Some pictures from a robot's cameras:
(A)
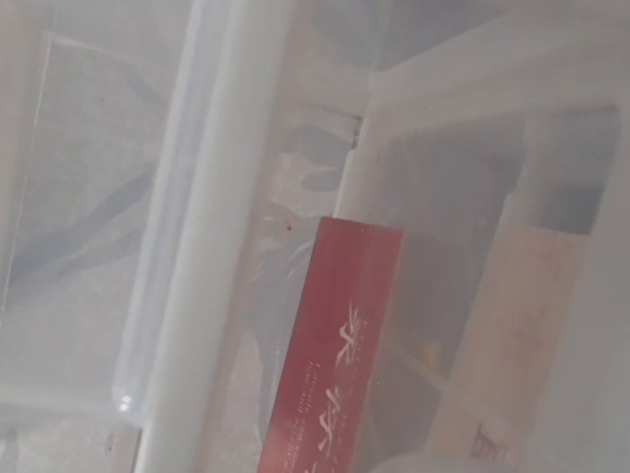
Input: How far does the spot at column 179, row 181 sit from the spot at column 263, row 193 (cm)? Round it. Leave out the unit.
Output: 1
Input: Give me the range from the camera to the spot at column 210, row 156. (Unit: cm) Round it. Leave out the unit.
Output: 8
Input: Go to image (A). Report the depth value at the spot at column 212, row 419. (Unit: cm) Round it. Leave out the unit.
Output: 8
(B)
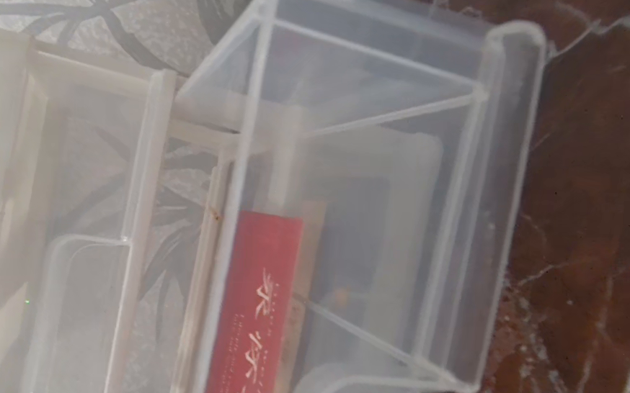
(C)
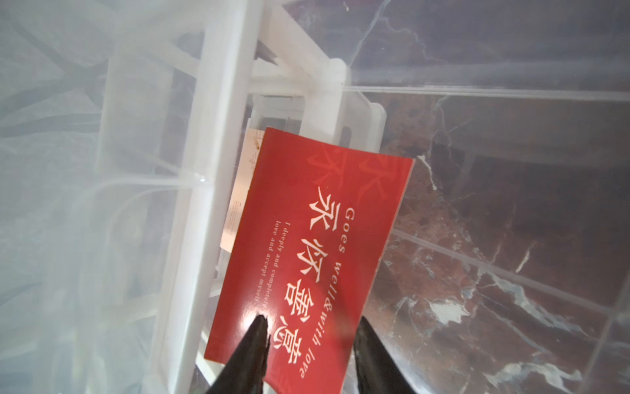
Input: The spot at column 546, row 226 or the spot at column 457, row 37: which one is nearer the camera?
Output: spot at column 546, row 226
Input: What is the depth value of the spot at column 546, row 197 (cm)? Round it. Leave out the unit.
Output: 13
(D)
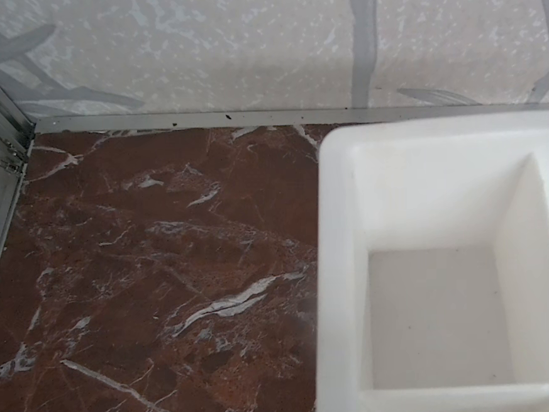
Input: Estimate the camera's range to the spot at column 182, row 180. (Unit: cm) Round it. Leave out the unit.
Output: 46
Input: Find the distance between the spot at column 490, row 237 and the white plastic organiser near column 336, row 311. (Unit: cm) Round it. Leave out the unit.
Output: 9
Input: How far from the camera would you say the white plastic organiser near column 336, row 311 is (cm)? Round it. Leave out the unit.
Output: 10
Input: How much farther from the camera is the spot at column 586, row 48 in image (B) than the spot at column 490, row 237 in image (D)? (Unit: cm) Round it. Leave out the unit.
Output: 5
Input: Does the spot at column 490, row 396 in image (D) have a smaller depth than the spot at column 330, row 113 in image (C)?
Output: Yes
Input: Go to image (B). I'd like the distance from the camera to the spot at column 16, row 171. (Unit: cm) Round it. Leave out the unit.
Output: 20
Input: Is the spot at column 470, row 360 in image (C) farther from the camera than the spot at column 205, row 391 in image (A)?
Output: Yes
